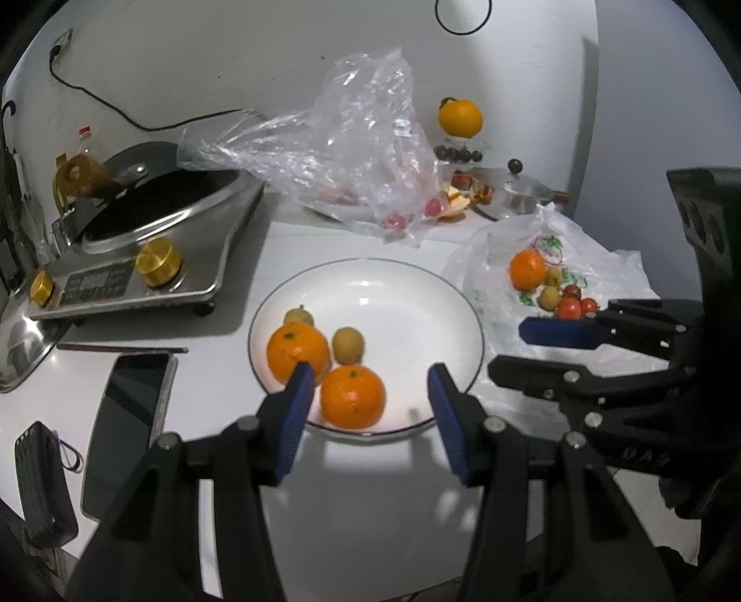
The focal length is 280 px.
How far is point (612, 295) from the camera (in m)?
0.280
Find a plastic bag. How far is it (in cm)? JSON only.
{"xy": [356, 157], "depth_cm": 33.2}
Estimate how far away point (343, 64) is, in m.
0.326
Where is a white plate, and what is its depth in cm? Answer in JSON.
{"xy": [412, 318], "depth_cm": 24.8}
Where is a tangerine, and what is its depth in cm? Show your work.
Pixel: (297, 341)
Endpoints: (266, 352), (329, 353)
Apparent size = sqrt((329 - 266)^2 + (353 - 352)^2) = 63 px
Physical size: about 4.2 cm
Distance from the camera = focal length * physical size / apparent size = 280 * 4.2 / 63 = 18.7 cm
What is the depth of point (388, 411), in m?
0.178
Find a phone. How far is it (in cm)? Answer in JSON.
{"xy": [145, 402], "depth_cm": 16.2}
